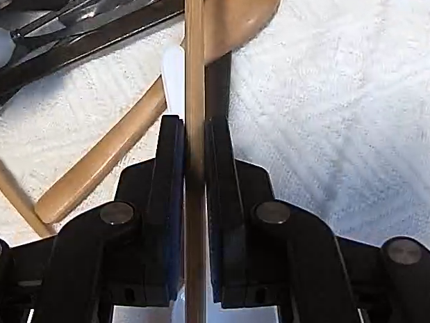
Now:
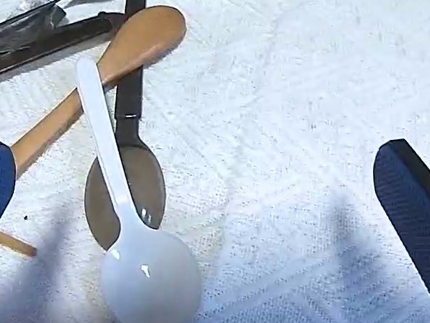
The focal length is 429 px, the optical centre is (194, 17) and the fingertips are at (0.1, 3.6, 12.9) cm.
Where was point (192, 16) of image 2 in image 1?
out of view
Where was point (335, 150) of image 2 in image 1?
out of view
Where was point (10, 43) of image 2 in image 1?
[80, 26]
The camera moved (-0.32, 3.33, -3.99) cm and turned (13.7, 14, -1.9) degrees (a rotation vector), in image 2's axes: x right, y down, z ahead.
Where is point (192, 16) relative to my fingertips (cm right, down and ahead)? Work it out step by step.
In image 1: out of view, so can't triangulate
Depth: about 24.4 cm
Right of the camera = (x - centre x) * depth / focal length = (192 - 194) * 24.4 / 429 = -0.1 cm
Down from the camera = (y - centre y) * depth / focal length = (16 - 17) * 24.4 / 429 = -0.1 cm
Offset = (right, down, depth) - fingertips = (-0.1, -0.1, 24.4) - (0.1, 3.6, 12.9) = (-0.2, -3.7, 11.5) cm
Would the fingertips close on that exact spot? no
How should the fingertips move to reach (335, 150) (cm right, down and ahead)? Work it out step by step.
In image 1: out of view, so can't triangulate
Depth: about 17.6 cm
Right of the camera: about 6.3 cm
Down from the camera: about 5.9 cm
Offset = (right, down, depth) - fingertips = (6.3, 5.9, 17.6) - (0.1, 3.6, 12.9) = (6.2, 2.3, 4.7) cm
Would the fingertips close on that exact spot? no
